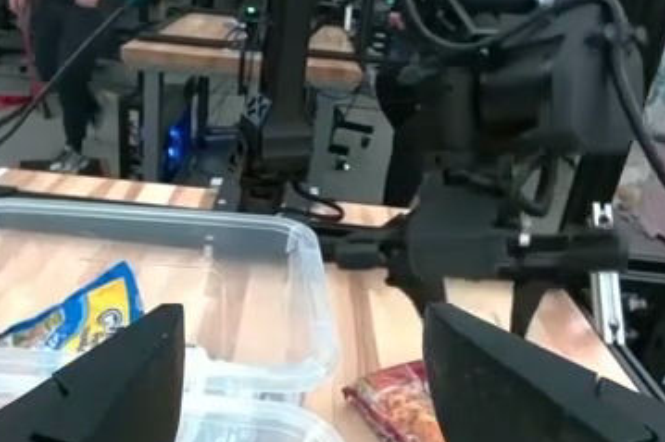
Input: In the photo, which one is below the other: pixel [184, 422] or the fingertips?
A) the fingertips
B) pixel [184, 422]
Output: B) pixel [184, 422]
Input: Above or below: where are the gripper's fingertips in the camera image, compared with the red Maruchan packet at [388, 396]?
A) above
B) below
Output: A) above
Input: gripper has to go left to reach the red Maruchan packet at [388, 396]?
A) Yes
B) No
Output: B) No
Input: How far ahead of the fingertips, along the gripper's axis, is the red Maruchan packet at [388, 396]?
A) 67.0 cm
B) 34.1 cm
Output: B) 34.1 cm
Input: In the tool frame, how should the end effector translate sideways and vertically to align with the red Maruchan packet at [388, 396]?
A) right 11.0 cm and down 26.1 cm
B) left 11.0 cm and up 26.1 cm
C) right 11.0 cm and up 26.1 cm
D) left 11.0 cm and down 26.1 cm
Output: A) right 11.0 cm and down 26.1 cm
